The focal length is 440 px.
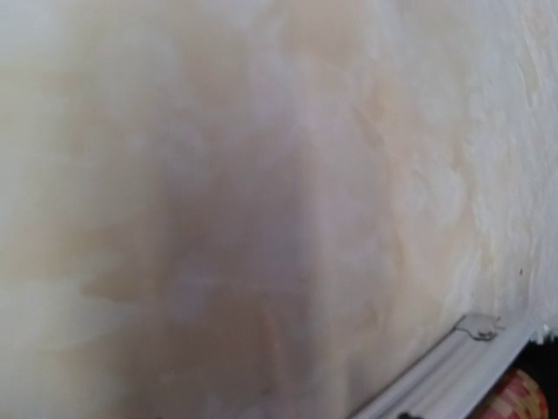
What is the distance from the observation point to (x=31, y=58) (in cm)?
8.4

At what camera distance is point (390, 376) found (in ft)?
0.52

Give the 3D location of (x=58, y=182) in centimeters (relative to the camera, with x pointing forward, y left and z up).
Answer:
(8.9, 4.6, 0.6)

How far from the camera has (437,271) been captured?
0.18 meters

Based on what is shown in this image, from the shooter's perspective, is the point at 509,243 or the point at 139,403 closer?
the point at 139,403

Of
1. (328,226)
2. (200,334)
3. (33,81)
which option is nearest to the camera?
(33,81)

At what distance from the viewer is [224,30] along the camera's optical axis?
113 millimetres

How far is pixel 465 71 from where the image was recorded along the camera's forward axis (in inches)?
7.48

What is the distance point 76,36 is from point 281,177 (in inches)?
2.55

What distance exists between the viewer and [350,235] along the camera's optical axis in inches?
5.64

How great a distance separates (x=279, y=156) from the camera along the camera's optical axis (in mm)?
125

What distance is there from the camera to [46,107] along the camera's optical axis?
0.284 ft

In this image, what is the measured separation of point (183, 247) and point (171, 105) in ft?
0.11

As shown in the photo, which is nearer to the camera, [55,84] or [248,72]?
[55,84]

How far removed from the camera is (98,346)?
0.308 feet

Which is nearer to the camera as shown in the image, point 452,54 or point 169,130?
point 169,130

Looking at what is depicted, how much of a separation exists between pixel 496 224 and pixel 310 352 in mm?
132

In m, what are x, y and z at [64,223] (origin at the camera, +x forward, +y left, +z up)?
(0.090, 0.045, -0.003)

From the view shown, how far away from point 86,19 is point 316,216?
8.3cm

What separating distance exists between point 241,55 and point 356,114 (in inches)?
1.82

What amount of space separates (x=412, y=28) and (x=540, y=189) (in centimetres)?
15.0

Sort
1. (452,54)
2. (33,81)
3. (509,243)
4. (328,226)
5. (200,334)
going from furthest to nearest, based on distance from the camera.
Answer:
1. (509,243)
2. (452,54)
3. (328,226)
4. (200,334)
5. (33,81)

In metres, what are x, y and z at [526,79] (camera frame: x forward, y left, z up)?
(0.236, -0.148, 0.076)
